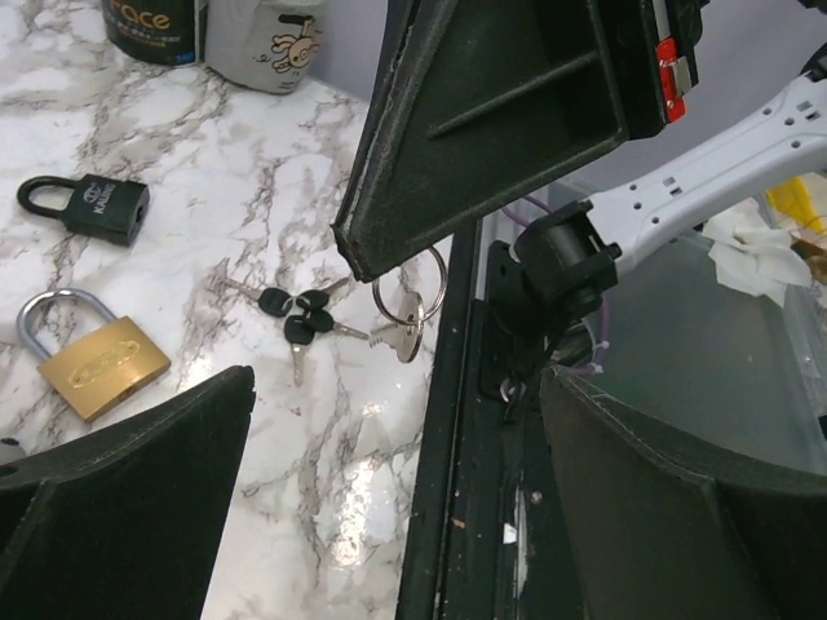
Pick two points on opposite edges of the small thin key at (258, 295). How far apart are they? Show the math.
True size: about 5.3 cm
Endpoints: (232, 287), (290, 307)
Size in pixels = sqrt((290 - 232)^2 + (307 - 287)^2) = 61 px
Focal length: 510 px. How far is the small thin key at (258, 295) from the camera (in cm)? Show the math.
Depth = focal length * true size / size in pixels = 510 * 5.3 / 61 = 44.3 cm
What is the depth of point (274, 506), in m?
0.364
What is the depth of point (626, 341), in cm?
59.6
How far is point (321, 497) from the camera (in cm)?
38.0
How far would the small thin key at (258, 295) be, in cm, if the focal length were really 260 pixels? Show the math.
Depth = focal length * true size / size in pixels = 260 * 5.3 / 61 = 22.6 cm
